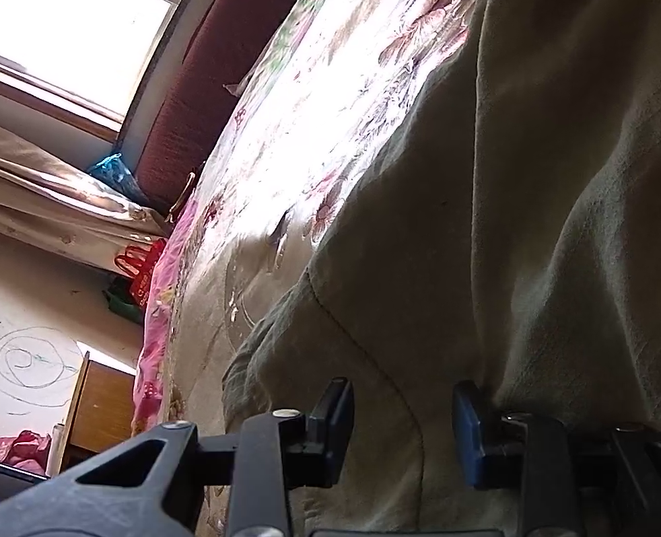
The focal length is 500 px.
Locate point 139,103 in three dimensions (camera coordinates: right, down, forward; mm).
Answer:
(-919, -767, 2162)

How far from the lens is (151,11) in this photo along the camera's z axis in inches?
81.39

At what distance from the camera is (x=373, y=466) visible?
0.15 m

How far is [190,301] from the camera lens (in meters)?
0.53

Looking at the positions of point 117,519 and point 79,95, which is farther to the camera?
point 79,95

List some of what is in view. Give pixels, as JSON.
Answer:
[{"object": "floral bedspread", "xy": [346, 77]}]

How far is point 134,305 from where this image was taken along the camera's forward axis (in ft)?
7.79

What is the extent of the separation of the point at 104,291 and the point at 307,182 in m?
2.37

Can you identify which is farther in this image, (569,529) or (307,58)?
(307,58)

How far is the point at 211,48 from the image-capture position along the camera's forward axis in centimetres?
196.7

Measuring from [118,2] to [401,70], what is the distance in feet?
7.58

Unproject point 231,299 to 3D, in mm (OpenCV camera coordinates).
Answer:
(-86, 26, 426)

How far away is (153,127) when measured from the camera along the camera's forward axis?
6.988 ft

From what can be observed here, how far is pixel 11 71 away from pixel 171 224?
1.22 meters

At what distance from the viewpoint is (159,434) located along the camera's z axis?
0.301ft

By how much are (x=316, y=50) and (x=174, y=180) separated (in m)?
1.74

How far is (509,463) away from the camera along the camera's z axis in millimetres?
86

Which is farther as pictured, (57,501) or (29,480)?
(29,480)
